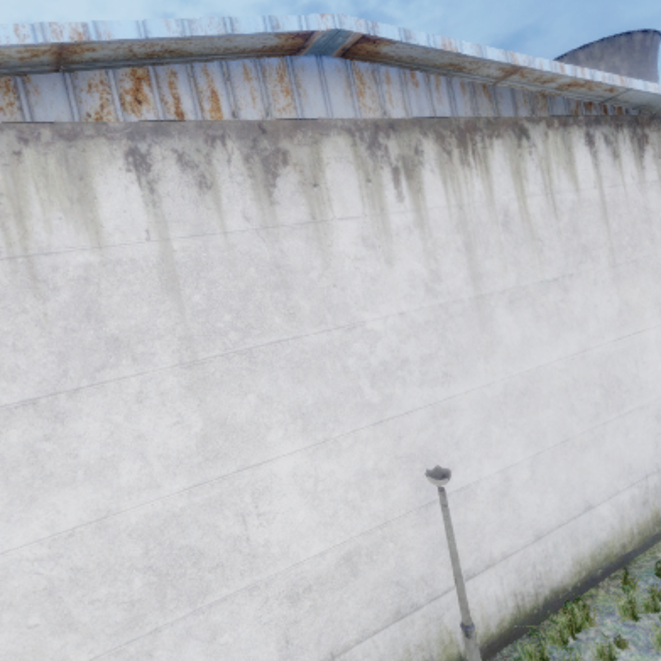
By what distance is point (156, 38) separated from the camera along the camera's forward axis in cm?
548

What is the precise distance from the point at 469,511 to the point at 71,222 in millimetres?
6516

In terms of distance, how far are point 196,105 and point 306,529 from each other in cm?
522

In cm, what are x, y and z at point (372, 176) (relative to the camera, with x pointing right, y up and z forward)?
(57, 209, 746)

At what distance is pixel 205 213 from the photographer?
6228 mm

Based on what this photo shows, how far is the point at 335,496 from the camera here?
6.86 metres

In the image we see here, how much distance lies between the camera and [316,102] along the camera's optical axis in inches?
279

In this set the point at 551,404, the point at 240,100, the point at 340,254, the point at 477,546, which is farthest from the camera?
the point at 551,404

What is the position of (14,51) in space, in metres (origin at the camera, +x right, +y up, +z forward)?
(-2.89, 2.54, 4.92)

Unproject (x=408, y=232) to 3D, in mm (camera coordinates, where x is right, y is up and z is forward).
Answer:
(1088, 1378, 7714)

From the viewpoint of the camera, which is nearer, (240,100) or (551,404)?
(240,100)

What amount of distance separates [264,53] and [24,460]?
5.31 metres

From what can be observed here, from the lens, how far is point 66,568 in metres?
5.26

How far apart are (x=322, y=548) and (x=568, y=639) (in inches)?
172

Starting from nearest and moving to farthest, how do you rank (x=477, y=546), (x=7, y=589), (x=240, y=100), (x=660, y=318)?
(x=7, y=589)
(x=240, y=100)
(x=477, y=546)
(x=660, y=318)

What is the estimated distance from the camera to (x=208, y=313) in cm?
617

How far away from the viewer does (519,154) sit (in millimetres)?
8976

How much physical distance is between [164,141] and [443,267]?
4.19 meters

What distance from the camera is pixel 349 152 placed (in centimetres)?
729

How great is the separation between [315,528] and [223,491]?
1.33 meters

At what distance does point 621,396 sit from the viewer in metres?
9.97

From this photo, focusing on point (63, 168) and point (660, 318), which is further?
point (660, 318)

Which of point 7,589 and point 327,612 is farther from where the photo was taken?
point 327,612
